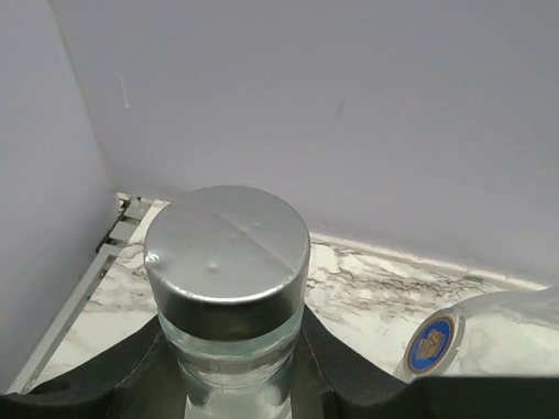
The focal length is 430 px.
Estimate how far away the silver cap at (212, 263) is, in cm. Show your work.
True size ≈ 3.3 cm
Edge pixels: (145, 263), (307, 263)
Size in the image = 307 - 145 = 162 px
Depth = focal length * true size / size in the image = 430 * 3.3 / 162 = 8.8 cm
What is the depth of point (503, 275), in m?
0.376
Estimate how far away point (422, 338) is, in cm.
18.9
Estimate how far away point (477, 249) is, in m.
0.369
